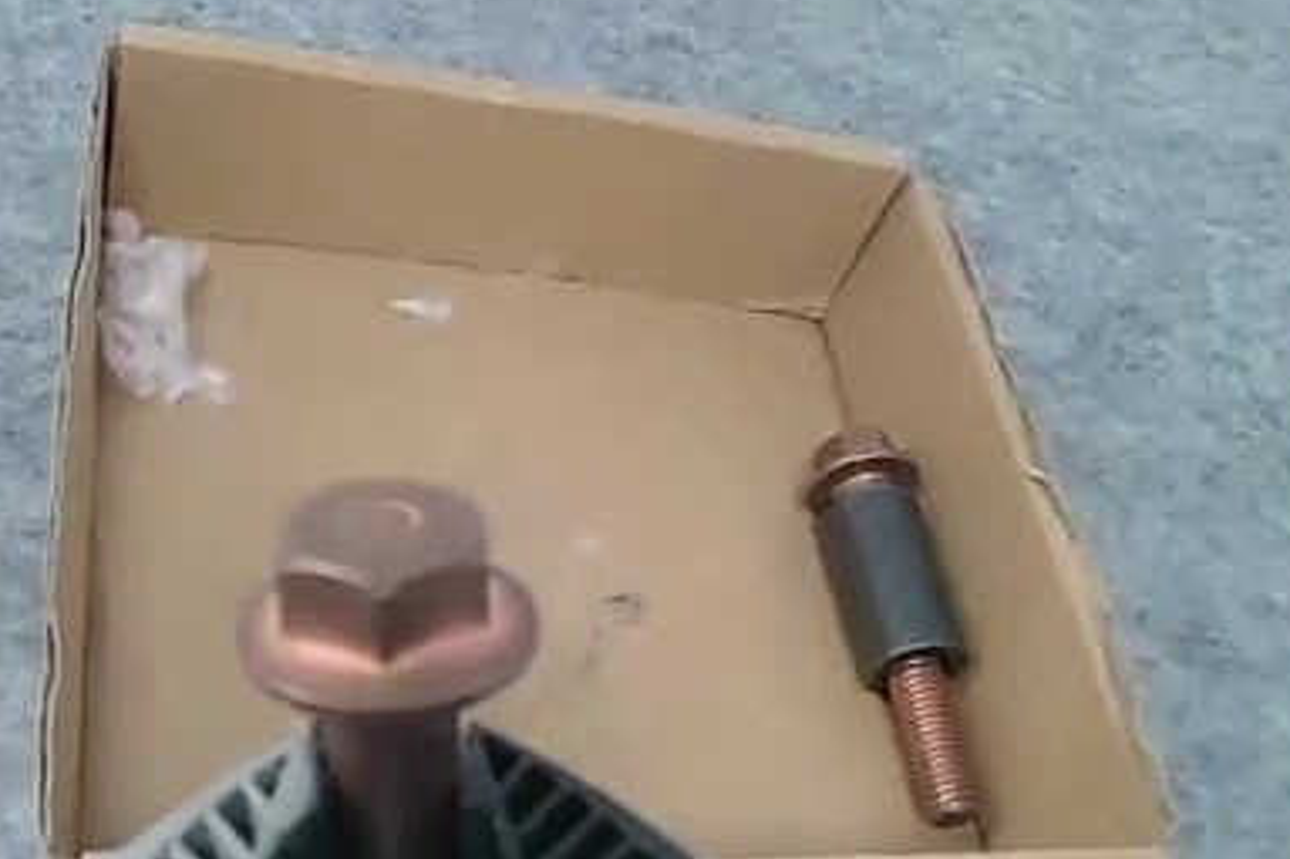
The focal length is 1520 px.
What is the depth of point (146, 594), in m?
0.247
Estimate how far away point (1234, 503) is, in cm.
32.4
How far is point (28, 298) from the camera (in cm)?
27.5
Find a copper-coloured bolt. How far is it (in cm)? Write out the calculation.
Location: (874, 544)
Opposite edges: (846, 431), (952, 824)
Size in pixels = sqrt((952 - 846)**2 + (824 - 431)**2) = 407 px
Actual size ~ 7.6 cm
Depth = focal length * actual size / size in pixels = 1520 * 7.6 / 407 = 28.4 cm
